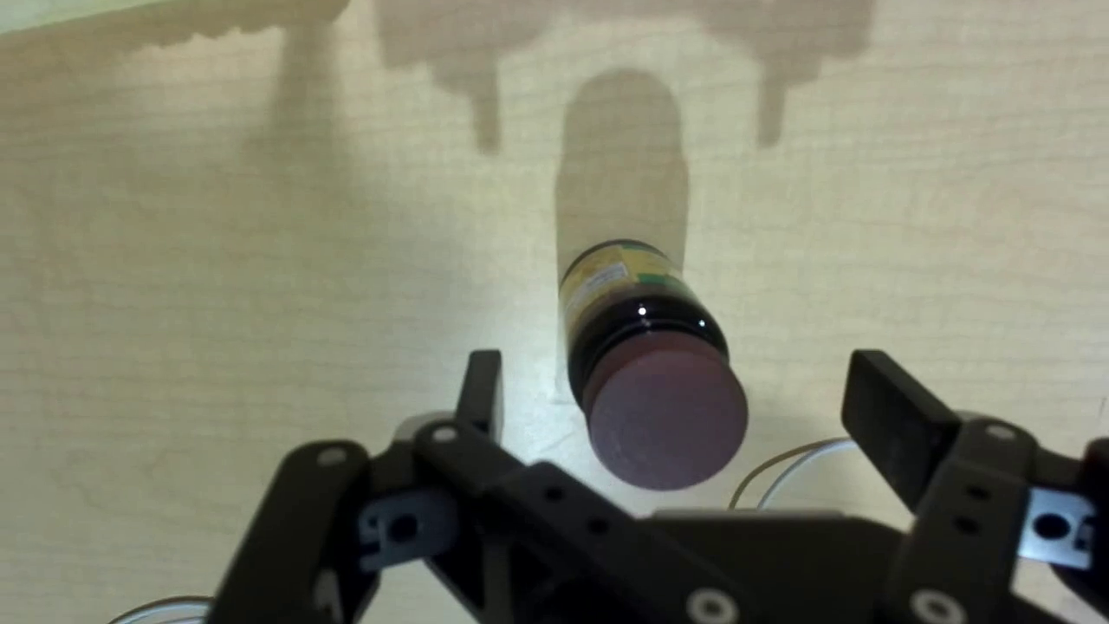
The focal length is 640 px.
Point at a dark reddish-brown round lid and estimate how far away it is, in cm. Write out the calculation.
Position in the image: (664, 399)
Edges: (588, 426), (744, 394)
Size in the image = √((744 - 588)² + (426 - 394)²) = 159 px
Real size ≈ 3.9 cm
Distance = focal length × real size / size in the image = 640 × 3.9 / 159 = 15.7 cm
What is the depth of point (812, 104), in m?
0.221
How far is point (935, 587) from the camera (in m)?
0.072
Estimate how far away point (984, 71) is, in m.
0.219
